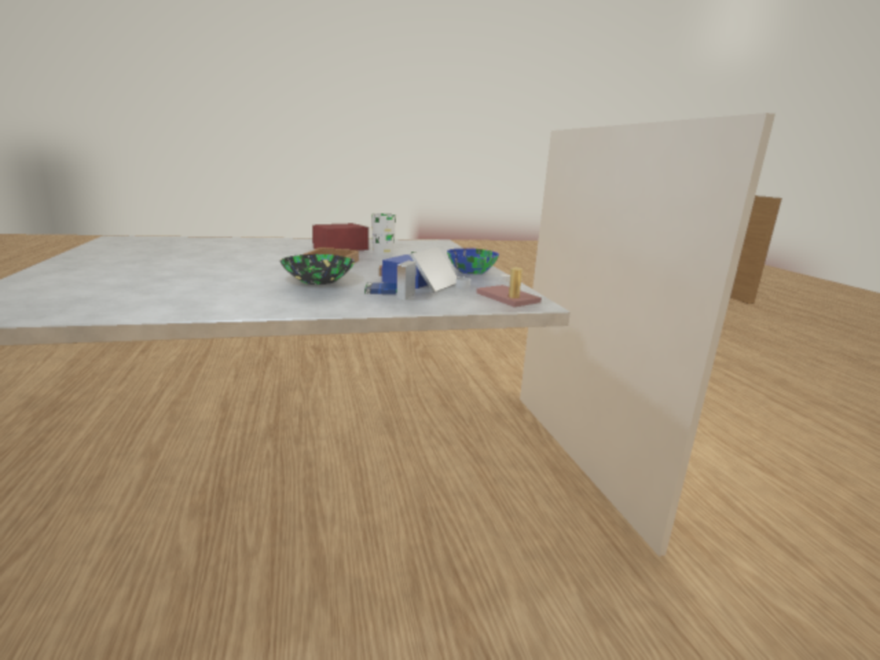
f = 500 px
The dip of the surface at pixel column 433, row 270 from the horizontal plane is 49 degrees.
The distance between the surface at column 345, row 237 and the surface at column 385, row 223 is 11.8 centimeters.
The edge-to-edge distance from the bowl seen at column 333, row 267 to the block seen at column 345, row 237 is 23.4 centimeters.
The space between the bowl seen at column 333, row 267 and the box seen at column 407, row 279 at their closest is 13.0 centimeters.
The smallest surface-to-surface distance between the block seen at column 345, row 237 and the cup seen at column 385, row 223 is 1.3 centimeters.
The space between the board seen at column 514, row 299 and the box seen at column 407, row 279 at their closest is 13.1 centimeters.
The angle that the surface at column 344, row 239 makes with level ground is 90 degrees.
